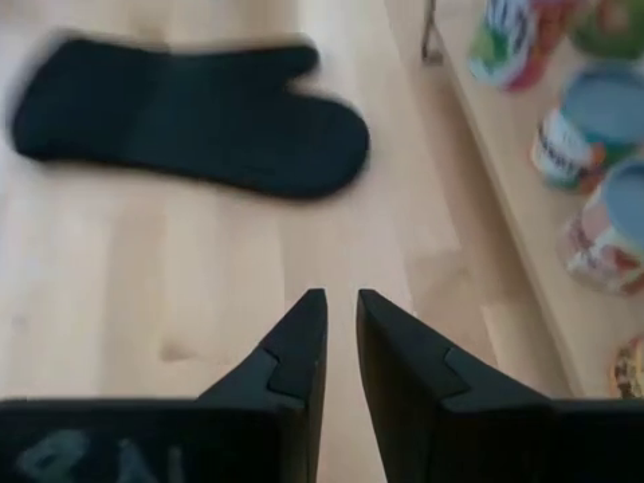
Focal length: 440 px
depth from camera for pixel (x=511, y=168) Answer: Roughly 32.2 cm from the viewpoint.
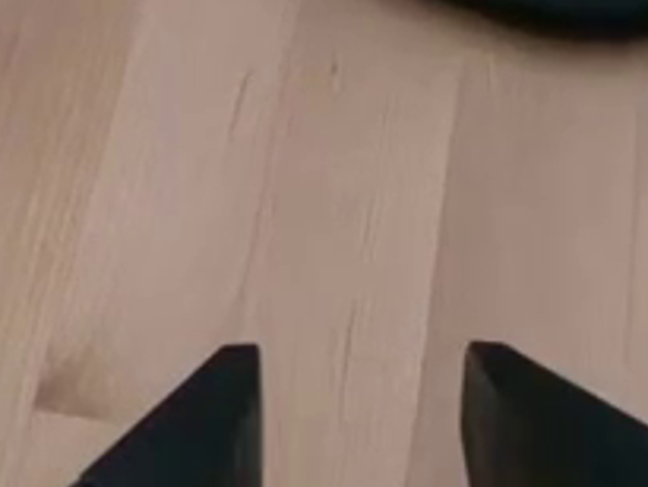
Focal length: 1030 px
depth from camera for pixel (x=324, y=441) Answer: Roughly 24.0 cm from the viewpoint.
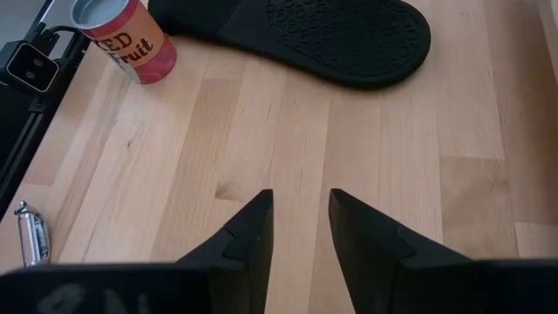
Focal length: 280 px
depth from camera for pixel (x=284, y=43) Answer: Roughly 29.3 cm from the viewpoint.
